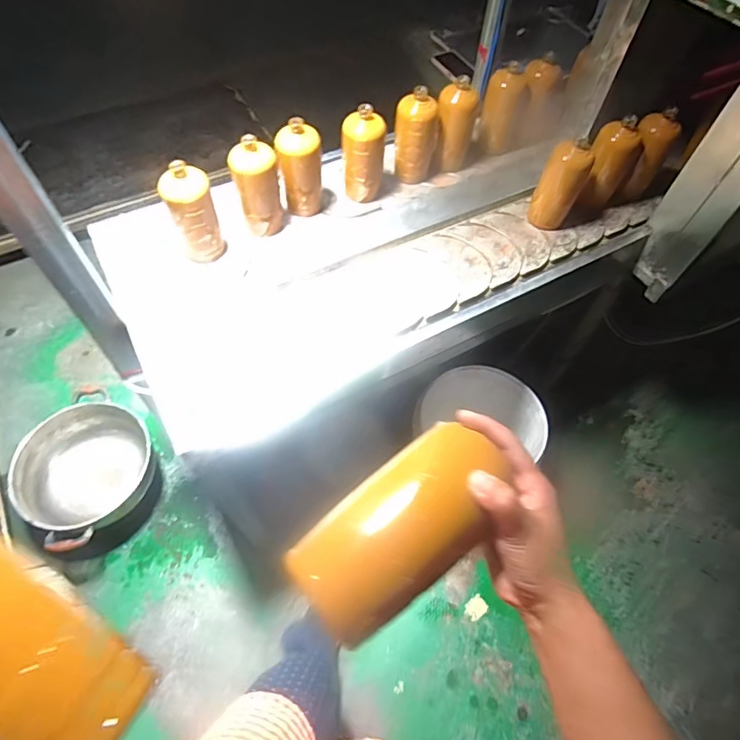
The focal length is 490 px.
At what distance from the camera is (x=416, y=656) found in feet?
4.016

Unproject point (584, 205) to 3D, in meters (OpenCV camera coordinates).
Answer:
(0.463, -0.355, 1.059)

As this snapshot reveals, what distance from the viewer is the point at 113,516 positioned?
120.3 centimetres

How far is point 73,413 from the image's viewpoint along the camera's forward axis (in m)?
1.355

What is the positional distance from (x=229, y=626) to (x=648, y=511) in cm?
121.7

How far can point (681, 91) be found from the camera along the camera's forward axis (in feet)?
3.785

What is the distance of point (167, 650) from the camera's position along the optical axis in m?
1.209

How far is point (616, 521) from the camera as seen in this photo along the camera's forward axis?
1422 millimetres

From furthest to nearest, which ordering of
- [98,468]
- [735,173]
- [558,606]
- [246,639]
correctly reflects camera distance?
[98,468]
[246,639]
[735,173]
[558,606]

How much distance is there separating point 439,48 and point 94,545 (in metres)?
1.699

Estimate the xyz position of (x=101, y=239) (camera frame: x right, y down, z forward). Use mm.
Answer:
(-508, -247, 929)

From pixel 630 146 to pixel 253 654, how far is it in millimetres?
1421

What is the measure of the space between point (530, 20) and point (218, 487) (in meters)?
1.797

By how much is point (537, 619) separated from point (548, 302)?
35.29 inches

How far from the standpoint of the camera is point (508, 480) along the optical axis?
356 millimetres

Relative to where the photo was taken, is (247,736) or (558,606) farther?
(247,736)

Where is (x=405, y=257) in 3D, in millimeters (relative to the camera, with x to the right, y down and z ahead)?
(70, -226, 982)

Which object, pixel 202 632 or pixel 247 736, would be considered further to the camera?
pixel 202 632

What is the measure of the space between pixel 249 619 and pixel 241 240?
94.6 cm

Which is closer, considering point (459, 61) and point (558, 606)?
point (558, 606)

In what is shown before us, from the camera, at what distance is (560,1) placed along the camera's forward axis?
1.550 meters

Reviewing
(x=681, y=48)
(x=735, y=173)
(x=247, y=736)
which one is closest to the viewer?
(x=247, y=736)

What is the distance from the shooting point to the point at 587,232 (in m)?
1.035
